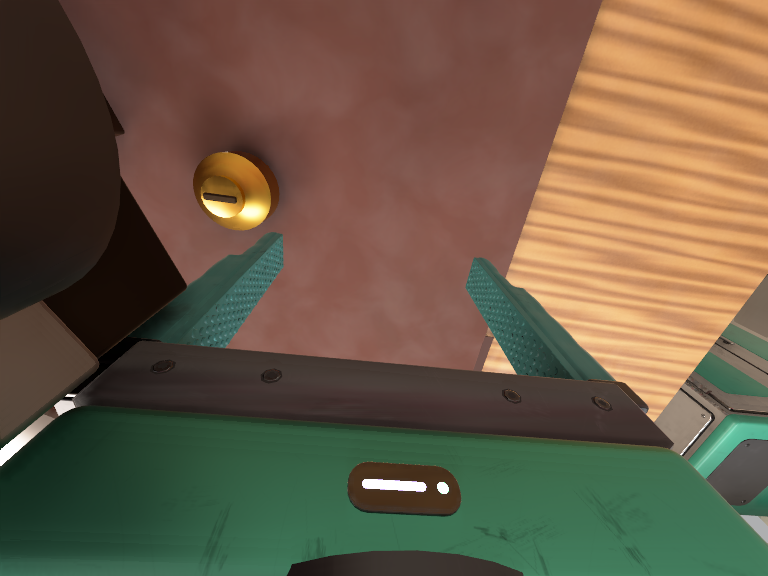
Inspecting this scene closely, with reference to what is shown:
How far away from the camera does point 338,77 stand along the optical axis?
0.709 ft

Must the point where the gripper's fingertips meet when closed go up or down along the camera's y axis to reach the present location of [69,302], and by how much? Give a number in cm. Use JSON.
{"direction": "down", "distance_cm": 2.1}

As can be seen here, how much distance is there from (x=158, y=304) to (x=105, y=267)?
17mm

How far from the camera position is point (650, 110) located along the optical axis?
233 mm

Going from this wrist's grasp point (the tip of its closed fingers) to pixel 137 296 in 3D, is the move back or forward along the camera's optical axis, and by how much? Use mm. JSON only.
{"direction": "back", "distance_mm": 124}

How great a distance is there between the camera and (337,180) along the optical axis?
0.811 ft

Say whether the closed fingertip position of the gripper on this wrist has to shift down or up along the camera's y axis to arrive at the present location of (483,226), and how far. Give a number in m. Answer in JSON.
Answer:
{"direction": "up", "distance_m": 0.036}

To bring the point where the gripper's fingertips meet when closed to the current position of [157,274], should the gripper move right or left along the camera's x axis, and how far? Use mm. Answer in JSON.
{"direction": "left", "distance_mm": 65}

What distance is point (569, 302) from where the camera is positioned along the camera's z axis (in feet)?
1.009

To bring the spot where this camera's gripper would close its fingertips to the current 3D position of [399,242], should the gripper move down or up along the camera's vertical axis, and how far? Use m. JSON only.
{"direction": "up", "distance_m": 0.023}

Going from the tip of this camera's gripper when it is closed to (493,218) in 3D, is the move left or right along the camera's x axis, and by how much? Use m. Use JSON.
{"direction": "right", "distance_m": 0.100}

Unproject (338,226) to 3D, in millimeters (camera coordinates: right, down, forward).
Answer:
(-40, -54, 264)

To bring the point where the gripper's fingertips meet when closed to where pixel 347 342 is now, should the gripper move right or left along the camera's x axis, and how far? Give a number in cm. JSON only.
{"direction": "left", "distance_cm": 3.5}

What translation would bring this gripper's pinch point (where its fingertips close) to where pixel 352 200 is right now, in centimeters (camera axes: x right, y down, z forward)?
(-2.3, -5.6, 4.7)

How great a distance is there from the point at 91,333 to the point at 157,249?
33 mm

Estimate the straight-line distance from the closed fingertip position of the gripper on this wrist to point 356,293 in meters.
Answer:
0.092

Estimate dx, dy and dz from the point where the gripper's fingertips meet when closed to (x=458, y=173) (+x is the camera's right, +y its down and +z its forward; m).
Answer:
(0.065, -0.076, 0.039)

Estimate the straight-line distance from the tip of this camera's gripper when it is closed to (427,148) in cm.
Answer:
10.4

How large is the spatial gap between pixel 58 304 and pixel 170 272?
33 mm

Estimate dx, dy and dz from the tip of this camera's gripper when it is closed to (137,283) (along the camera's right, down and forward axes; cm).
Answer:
(-6.5, 1.7, -12.3)
